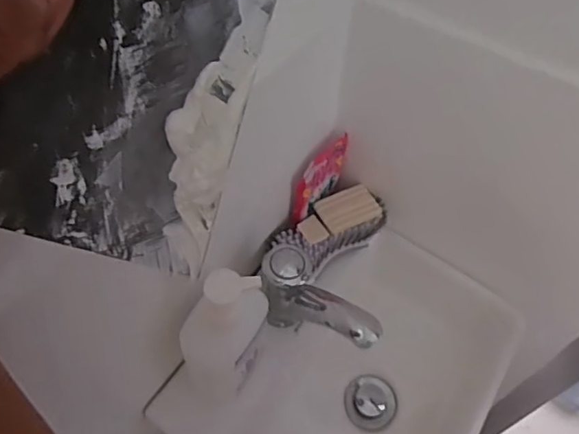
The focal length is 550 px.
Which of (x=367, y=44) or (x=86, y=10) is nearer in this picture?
(x=86, y=10)

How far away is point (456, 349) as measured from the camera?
27.09 inches

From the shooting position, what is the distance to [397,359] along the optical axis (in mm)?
712

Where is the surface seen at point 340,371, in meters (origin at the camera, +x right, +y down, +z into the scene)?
(0.066, 0.200, 0.721)

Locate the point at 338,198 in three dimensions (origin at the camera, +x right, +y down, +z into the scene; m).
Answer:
(0.061, -0.023, 0.680)

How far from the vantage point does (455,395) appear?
2.183 feet

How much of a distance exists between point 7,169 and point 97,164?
0.03 meters

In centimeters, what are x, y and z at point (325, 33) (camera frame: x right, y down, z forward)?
(3.6, -18.2, 53.3)

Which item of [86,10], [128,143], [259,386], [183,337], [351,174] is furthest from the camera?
[351,174]

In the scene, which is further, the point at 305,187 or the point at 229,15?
the point at 305,187

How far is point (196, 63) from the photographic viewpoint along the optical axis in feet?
0.67

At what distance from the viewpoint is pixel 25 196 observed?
21.5cm

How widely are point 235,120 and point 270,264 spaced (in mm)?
353

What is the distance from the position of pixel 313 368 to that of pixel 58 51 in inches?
23.70

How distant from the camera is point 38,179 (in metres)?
0.21

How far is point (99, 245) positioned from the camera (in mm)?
233

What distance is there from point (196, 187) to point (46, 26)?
81 mm

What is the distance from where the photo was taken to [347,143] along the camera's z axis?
0.65m

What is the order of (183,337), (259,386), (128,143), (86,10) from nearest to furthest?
(86,10) < (128,143) < (183,337) < (259,386)

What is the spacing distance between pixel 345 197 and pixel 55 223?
0.49 m

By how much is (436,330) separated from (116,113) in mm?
584

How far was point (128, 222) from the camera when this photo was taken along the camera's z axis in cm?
23.1

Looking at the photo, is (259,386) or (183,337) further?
(259,386)
